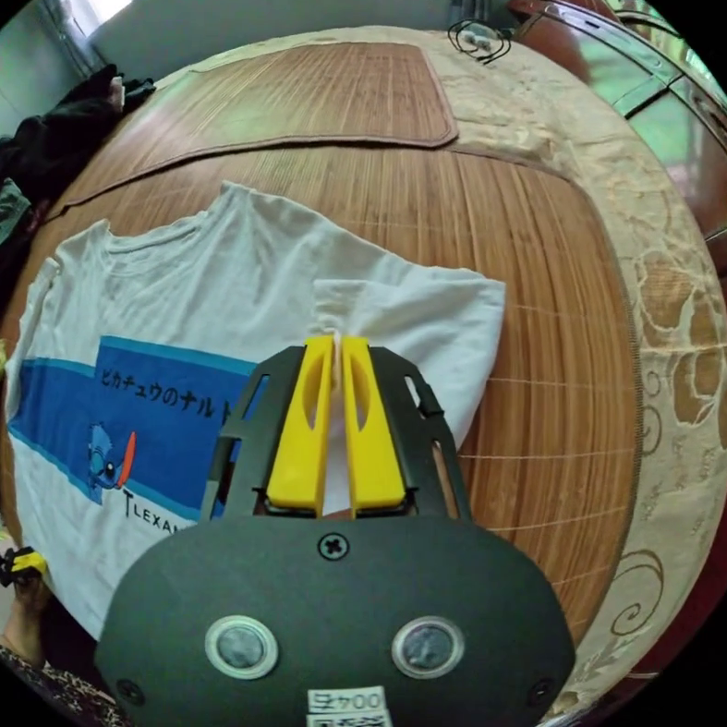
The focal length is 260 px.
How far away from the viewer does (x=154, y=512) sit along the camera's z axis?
15.2 centimetres

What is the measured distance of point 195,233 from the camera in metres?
0.21

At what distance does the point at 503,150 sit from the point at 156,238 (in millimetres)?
437

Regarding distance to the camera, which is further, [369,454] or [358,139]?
[358,139]

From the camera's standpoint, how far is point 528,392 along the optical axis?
17.6 centimetres

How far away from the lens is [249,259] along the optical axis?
20.2 cm

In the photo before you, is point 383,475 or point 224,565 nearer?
point 224,565

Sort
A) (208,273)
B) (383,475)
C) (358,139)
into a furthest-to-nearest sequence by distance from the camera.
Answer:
(358,139) → (208,273) → (383,475)

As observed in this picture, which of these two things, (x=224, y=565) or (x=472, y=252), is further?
(x=472, y=252)

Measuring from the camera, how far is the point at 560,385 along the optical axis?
175 millimetres

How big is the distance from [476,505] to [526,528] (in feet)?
0.17

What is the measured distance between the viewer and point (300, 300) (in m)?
0.19

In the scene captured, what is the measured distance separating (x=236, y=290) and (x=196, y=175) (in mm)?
208

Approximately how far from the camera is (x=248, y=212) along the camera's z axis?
208 millimetres

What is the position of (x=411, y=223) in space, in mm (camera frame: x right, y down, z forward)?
(45, -125, 209)

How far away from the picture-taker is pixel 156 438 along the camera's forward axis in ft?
0.55

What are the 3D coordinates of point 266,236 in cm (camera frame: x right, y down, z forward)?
(-8.7, -11.6, 20.6)

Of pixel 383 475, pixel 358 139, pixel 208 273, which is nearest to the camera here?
pixel 383 475

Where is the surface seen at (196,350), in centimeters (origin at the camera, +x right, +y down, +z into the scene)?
(-13.7, -1.0, 18.4)

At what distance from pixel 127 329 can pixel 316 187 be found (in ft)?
0.79

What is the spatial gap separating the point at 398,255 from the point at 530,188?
19.6 centimetres

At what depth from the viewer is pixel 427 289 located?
178mm

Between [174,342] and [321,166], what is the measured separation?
0.23m
